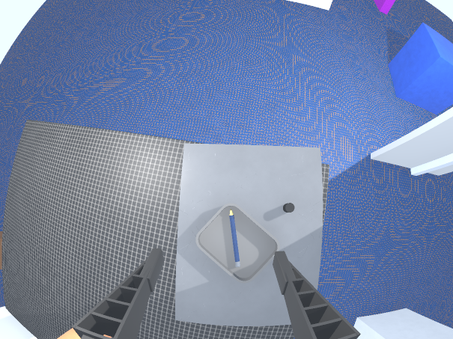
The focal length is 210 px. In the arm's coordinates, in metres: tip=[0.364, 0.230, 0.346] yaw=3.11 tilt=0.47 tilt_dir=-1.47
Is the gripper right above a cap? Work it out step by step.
Cap: pixel (288, 207)
Spot straight below the gripper: (227, 228)
Error right in the image ~ 0.110 m
Error up in the image ~ 0.039 m
Image right, in the arm's axes = (cos(yaw), sin(yaw)) = (cos(3.11), sin(3.11)) = (-1.000, 0.032)
Image up, in the arm's axes = (-sin(yaw), cos(yaw)) = (-0.032, -1.000)
Move = error right * image right + error up * image up = 0.110 * (-1.000, 0.032) + 0.039 * (-0.032, -1.000) = (-0.111, -0.035) m
New position = tip + move = (0.364, 0.230) + (-0.111, -0.035) = (0.253, 0.195) m
Length of the move = sqrt((-0.111)**2 + (-0.035)**2) = 0.116 m
Lined up (within 0.02 m)? 0.116 >= 0.02, so no
